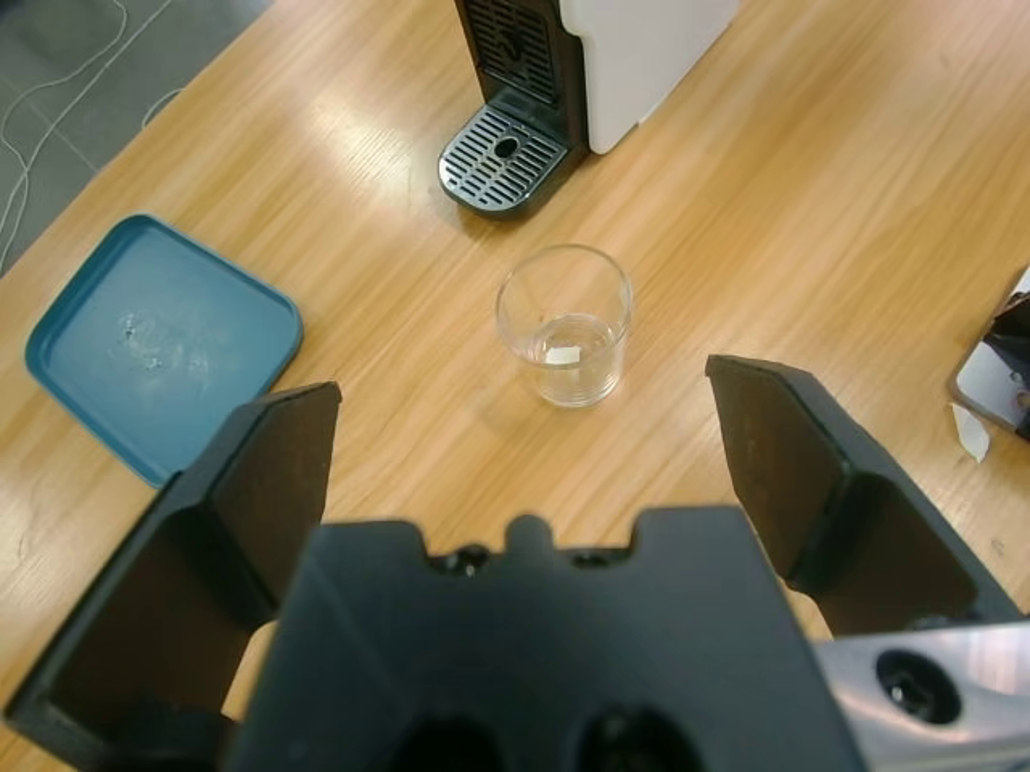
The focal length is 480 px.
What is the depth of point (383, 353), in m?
0.355
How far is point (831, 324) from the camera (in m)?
0.304
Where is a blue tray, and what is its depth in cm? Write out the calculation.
Position in the image: (158, 336)
Edges: (86, 425), (229, 264)
Span in pixels = √((229 − 86)² + (425 − 264)²) = 215 px
Physical span ≈ 17.3 cm
Distance = focal length × physical span / span in pixels = 480 × 17.3 / 215 = 38.6 cm
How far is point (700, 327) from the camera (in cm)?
31.8
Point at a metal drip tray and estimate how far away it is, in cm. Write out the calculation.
Position in the image: (499, 160)
Edges: (464, 204), (526, 125)
Span in pixels = √((526 − 464)² + (204 − 125)²) = 100 px
Physical span ≈ 7.6 cm
Distance = focal length × physical span / span in pixels = 480 × 7.6 / 100 = 36.5 cm
